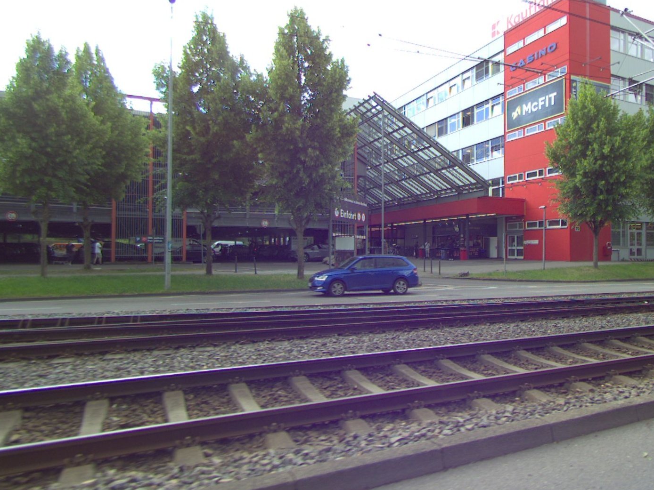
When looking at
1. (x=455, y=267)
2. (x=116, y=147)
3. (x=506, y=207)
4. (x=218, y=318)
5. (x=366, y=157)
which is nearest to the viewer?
(x=218, y=318)

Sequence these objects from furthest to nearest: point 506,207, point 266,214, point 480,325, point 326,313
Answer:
1. point 506,207
2. point 266,214
3. point 326,313
4. point 480,325

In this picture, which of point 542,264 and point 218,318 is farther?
point 542,264

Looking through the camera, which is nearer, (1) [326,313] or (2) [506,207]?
(1) [326,313]

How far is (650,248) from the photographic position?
42047 mm

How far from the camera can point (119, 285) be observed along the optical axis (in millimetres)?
18708

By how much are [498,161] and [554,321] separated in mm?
40707

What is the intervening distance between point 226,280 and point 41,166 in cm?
915

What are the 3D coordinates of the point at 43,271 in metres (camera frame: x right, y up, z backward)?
(-12.18, -1.10, -21.30)

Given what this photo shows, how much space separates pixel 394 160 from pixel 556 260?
59.2 feet

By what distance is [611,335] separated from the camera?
7196mm

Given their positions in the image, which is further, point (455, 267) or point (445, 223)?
point (445, 223)

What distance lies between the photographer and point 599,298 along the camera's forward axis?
12.2 metres

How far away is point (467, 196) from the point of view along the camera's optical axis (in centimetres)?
4175

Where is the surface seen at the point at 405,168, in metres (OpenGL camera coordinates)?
(7.93, 7.34, -45.73)

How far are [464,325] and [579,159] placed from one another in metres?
25.5

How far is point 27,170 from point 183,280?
790 centimetres

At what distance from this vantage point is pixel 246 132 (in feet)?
67.6

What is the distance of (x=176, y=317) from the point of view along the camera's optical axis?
9.73 meters

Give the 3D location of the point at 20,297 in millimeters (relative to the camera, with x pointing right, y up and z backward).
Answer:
(-10392, -1734, -16924)

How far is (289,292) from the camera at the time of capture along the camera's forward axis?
1759 cm

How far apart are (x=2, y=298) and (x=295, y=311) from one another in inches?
497

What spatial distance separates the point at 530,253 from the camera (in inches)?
1643
